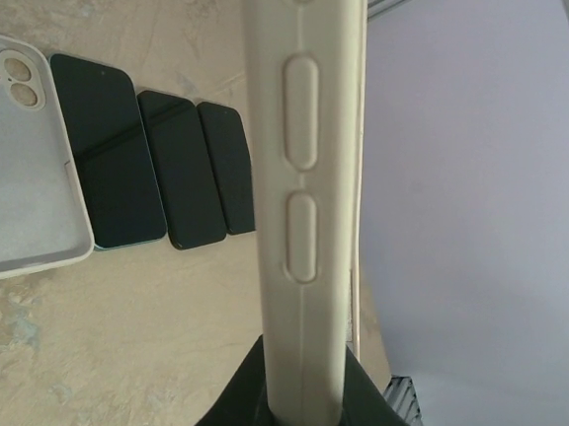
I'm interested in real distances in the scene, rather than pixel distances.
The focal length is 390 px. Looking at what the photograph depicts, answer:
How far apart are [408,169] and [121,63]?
0.551 meters

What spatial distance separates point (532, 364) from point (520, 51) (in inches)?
21.42

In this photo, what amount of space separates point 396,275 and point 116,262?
1.945 feet

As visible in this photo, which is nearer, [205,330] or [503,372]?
[205,330]

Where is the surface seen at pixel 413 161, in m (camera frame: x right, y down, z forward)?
(0.247, -0.099, 0.733)

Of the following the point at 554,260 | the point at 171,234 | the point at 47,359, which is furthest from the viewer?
the point at 554,260

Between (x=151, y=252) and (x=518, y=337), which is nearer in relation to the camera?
(x=151, y=252)

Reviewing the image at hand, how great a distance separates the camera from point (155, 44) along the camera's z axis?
1.270 feet

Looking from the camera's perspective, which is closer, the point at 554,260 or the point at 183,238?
the point at 183,238

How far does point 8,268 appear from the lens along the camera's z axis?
222 millimetres

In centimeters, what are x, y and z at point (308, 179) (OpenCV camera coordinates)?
(0.3, -0.4, 4.6)

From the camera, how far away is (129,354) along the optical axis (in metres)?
0.275

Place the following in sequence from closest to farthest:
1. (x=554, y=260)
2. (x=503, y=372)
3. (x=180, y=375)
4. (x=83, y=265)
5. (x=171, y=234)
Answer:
(x=83, y=265) → (x=180, y=375) → (x=171, y=234) → (x=554, y=260) → (x=503, y=372)

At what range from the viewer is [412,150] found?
0.733 metres

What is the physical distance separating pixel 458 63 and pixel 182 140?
557 mm

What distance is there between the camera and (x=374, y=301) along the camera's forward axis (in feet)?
2.567

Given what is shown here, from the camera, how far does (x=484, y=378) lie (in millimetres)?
699

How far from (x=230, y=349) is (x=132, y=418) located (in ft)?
0.369

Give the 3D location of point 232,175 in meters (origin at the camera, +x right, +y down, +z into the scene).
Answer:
(-0.056, -0.041, 0.423)

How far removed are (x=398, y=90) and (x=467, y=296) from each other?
16.20 inches

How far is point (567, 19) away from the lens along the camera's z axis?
23.80 inches

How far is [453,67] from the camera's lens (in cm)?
69.1

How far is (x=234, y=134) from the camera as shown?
1.467 ft
